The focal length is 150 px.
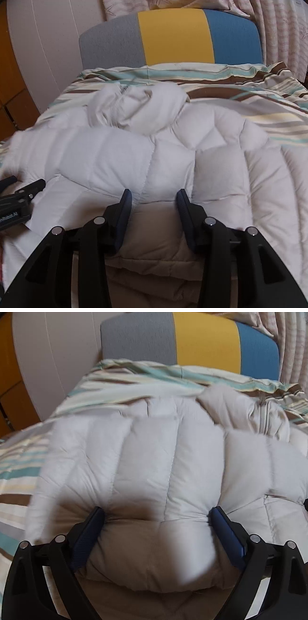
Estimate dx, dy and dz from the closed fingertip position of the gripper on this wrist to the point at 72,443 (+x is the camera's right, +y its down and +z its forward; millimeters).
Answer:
(-86, -61, 1)

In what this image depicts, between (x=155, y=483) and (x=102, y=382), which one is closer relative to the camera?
(x=155, y=483)

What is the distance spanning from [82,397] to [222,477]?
1.358 feet

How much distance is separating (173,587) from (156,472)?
83mm

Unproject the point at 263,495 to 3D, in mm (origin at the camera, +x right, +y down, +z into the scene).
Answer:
(85, 22, 88)

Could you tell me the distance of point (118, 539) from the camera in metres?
0.089

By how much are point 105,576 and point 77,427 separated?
143mm

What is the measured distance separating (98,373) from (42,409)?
1.072 meters

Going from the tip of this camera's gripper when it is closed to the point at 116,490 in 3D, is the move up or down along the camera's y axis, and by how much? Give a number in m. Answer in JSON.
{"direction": "up", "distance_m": 0.020}

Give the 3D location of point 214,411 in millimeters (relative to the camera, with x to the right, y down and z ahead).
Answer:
(78, -71, 171)

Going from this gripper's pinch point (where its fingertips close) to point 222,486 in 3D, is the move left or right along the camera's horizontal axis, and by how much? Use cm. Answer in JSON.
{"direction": "right", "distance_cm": 4.8}

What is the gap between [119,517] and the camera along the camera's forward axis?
0.335 feet

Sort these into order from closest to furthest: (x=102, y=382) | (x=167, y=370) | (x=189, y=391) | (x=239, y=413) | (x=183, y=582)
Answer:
(x=183, y=582) → (x=239, y=413) → (x=189, y=391) → (x=102, y=382) → (x=167, y=370)

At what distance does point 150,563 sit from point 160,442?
0.296 feet

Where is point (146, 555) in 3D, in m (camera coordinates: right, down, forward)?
(-0.005, 0.056, 0.080)

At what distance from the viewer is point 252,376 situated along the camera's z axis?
0.607 m

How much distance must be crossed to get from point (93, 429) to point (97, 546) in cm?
10.9

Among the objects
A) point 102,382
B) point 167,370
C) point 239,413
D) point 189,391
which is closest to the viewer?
point 239,413

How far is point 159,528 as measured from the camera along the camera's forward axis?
0.091 metres

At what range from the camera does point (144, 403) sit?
0.182 metres

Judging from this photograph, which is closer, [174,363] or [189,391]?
[189,391]

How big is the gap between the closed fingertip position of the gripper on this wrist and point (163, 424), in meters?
0.077

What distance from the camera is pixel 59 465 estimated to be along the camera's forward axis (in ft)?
0.387

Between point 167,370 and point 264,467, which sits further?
point 167,370

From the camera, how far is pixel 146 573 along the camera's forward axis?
73 millimetres

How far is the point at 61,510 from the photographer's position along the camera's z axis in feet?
0.335

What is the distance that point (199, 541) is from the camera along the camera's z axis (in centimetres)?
8.2
